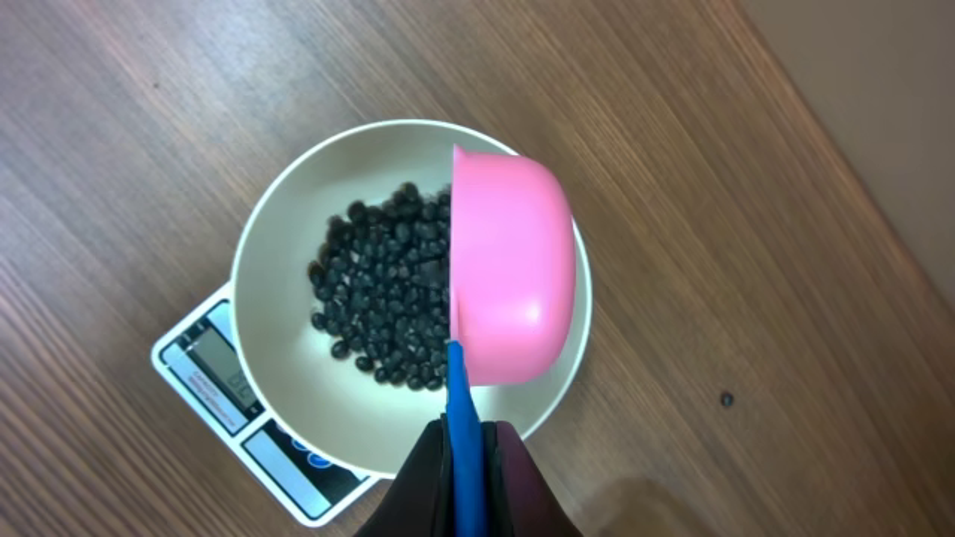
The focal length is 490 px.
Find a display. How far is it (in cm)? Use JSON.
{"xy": [214, 351], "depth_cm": 29.0}
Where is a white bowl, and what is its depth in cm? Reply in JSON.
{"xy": [360, 419], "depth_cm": 25.5}
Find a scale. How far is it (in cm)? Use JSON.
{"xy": [314, 485], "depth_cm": 29.9}
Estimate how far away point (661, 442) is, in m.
0.355
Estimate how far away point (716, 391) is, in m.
0.362
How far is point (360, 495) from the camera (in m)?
0.303
